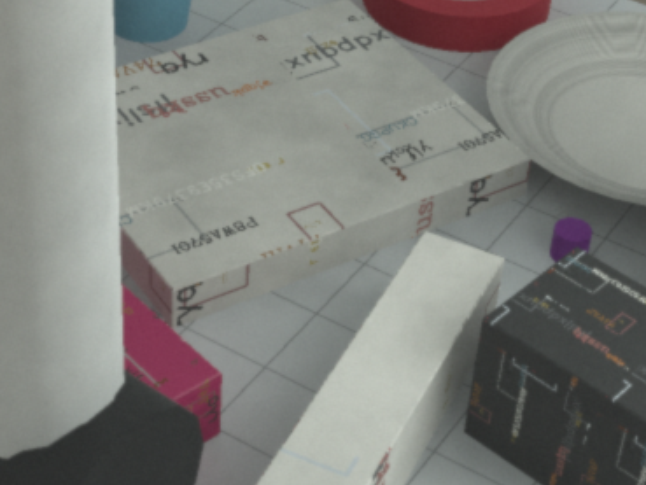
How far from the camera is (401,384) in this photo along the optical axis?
0.715m

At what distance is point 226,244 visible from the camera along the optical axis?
809 mm

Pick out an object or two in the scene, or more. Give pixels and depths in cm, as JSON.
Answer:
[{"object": "plate", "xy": [606, 100], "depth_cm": 95.1}, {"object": "box", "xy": [291, 158], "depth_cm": 86.1}]

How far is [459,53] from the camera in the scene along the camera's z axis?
0.984 meters

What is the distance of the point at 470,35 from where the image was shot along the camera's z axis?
0.978 metres

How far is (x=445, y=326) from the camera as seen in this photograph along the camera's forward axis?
74.3 cm

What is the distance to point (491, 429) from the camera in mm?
747

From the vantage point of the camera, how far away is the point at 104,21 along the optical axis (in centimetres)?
48.1
